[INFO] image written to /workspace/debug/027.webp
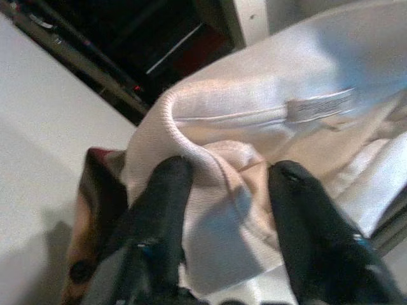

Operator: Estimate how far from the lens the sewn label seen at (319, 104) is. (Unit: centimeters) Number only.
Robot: 12.8
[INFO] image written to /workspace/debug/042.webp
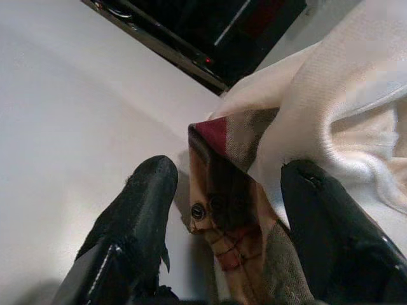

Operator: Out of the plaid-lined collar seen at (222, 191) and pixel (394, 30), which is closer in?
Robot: pixel (394, 30)
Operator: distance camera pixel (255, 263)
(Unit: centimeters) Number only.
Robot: 14.2
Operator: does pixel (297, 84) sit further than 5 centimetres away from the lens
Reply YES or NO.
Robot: YES
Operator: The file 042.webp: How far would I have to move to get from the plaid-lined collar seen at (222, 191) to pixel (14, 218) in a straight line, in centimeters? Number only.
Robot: 10.4
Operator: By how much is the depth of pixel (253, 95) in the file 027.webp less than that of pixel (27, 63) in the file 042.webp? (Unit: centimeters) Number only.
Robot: 10.5
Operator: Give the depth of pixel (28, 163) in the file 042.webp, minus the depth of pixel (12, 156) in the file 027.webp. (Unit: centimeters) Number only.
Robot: -7.9
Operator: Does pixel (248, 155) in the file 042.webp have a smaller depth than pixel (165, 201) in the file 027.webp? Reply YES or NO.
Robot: NO
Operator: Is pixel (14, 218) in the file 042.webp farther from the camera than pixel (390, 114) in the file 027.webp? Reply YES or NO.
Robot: NO
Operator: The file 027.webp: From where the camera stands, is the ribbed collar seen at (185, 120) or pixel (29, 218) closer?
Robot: ribbed collar seen at (185, 120)
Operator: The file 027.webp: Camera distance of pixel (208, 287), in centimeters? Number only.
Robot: 11.2
